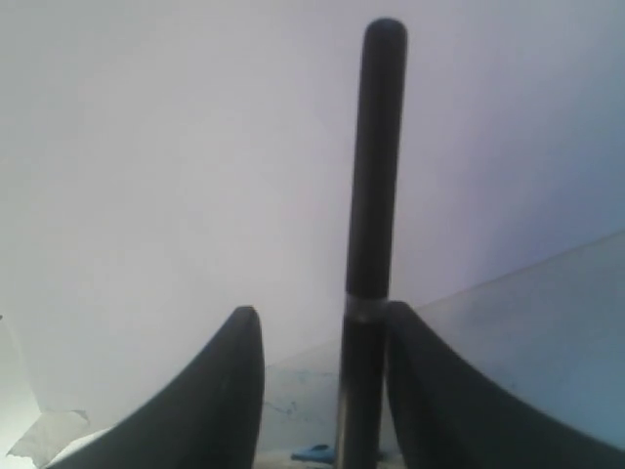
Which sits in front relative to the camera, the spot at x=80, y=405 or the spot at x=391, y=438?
spot at x=391, y=438
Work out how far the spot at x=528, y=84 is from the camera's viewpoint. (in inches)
4.4
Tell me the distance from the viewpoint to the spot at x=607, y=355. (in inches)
4.4
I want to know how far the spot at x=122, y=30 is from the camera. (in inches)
6.9
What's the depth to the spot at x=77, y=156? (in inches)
7.9
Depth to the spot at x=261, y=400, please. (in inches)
4.4
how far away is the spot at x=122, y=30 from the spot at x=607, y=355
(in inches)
7.1
